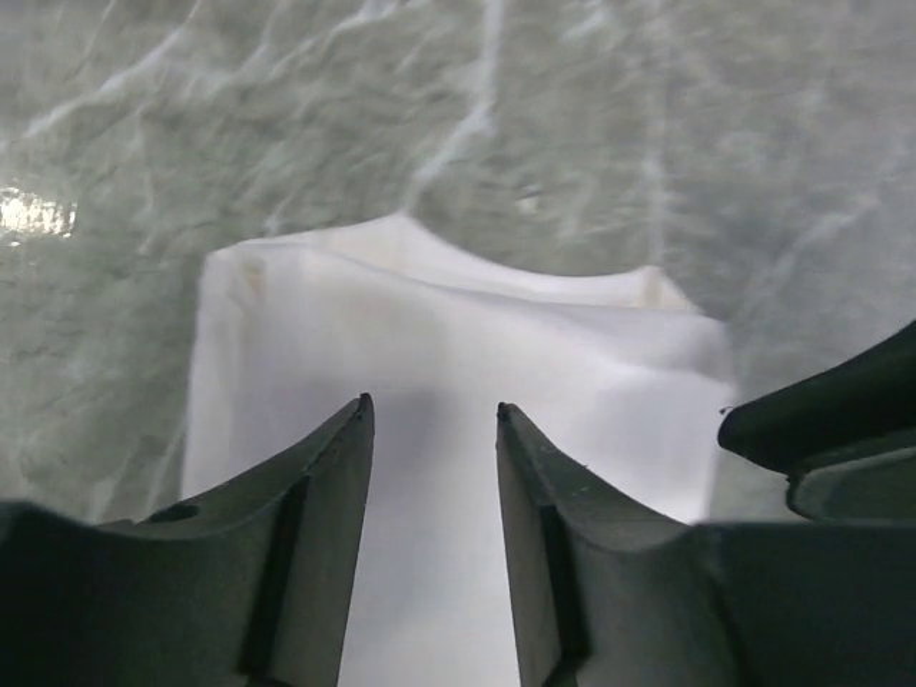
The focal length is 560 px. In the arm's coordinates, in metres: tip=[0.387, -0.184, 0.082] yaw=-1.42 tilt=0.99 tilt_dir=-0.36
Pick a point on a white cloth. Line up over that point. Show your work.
White cloth: at (317, 318)
Going straight down, the gripper lands at: (335, 386)
Error right in the picture ≈ -0.006 m
Error up in the picture ≈ 0.024 m
Picture right, in the arm's axes = (cos(yaw), sin(yaw)) = (cos(-1.42), sin(-1.42)) = (0.150, -0.989)
Picture up, in the arm's axes = (-sin(yaw), cos(yaw)) = (0.989, 0.150)
Move = error right × picture right + error up × picture up = -0.006 × (0.150, -0.989) + 0.024 × (0.989, 0.150) = (0.023, 0.010) m
Target = tip + move = (0.387, -0.184) + (0.023, 0.010) = (0.410, -0.174) m
Distance to move = √(0.023² + 0.010²) = 0.025 m
Lined up to begin with (within 0.02 m)? 0.025 ≥ 0.02, so no
